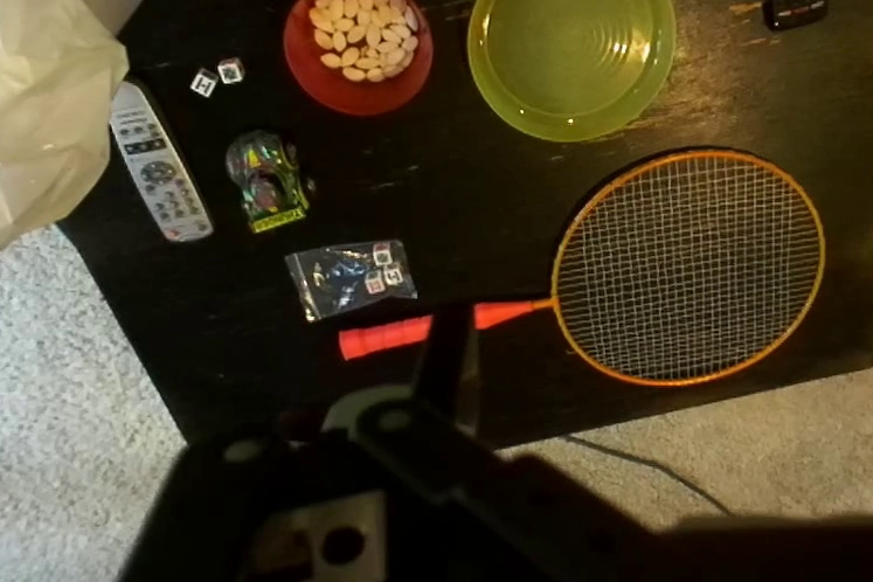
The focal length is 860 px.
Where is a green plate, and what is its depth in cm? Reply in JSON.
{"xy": [570, 23], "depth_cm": 76.8}
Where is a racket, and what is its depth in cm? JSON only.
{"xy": [690, 257], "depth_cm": 90.7}
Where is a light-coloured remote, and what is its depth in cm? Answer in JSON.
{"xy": [160, 175], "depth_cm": 78.9}
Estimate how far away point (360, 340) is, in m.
0.904
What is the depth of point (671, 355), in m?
0.973
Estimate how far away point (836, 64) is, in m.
0.815
